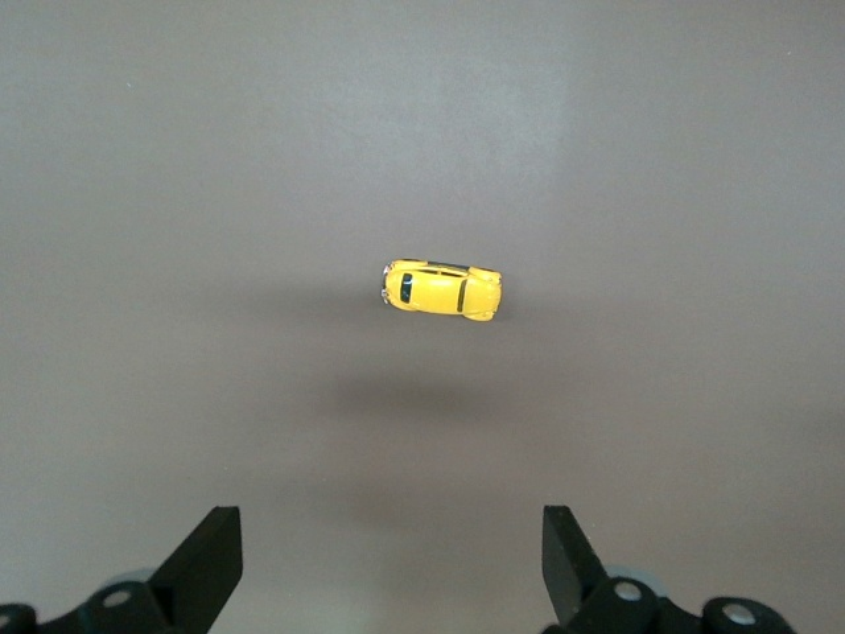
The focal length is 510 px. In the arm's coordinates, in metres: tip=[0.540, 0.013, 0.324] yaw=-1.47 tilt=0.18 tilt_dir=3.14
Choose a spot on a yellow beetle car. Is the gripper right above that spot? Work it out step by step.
Yellow beetle car: pixel (415, 284)
Spot straight below the gripper: (420, 302)
Error right in the picture ≈ -0.004 m
Error up in the picture ≈ 0.016 m
Picture right, in the arm's axes = (cos(yaw), sin(yaw)) = (cos(-1.47), sin(-1.47)) = (0.101, -0.995)
Picture up, in the arm's axes = (-sin(yaw), cos(yaw)) = (0.995, 0.101)
Move = error right * picture right + error up * picture up = -0.004 * (0.101, -0.995) + 0.016 * (0.995, 0.101) = (0.016, 0.006) m
New position = tip + move = (0.540, 0.013) + (0.016, 0.006) = (0.556, 0.019) m
Distance to move = sqrt(0.016^2 + 0.006^2) = 0.017 m
Lined up (within 0.02 m)? 0.017 < 0.02, so yes
